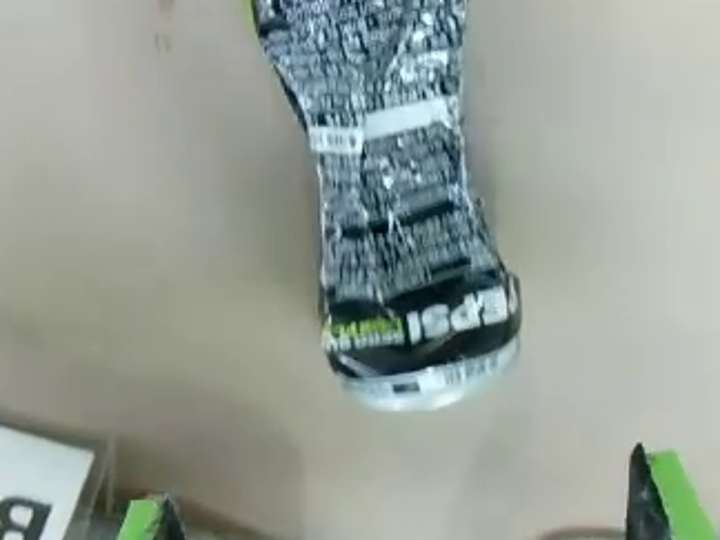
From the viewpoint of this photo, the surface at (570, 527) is 287mm away.
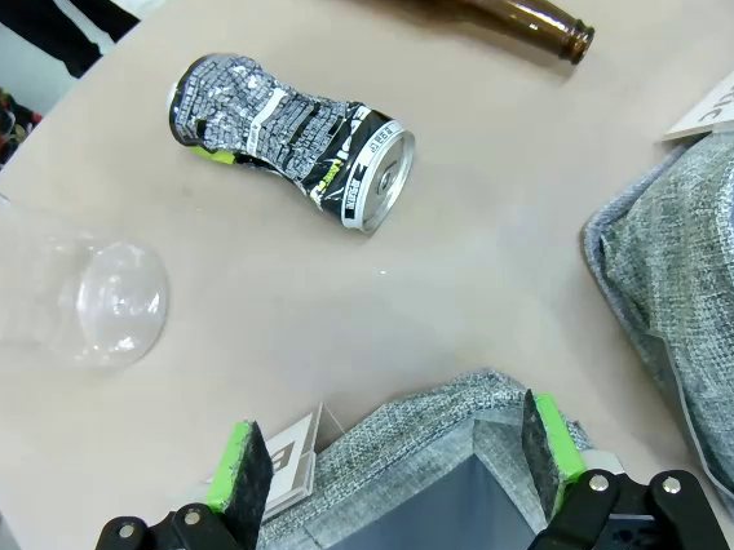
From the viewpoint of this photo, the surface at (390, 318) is 243mm away.
